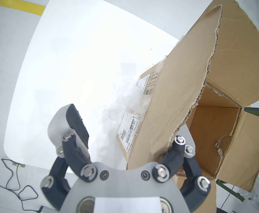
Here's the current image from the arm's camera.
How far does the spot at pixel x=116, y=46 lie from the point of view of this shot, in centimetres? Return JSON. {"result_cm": 32.1}
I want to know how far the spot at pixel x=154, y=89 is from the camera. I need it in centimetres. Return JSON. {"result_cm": 18.6}
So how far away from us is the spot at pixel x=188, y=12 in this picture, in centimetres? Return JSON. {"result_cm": 110.5}
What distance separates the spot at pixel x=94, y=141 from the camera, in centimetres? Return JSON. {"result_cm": 32.3}
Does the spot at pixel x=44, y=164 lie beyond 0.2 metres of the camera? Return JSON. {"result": true}
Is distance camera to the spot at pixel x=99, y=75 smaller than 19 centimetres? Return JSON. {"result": false}
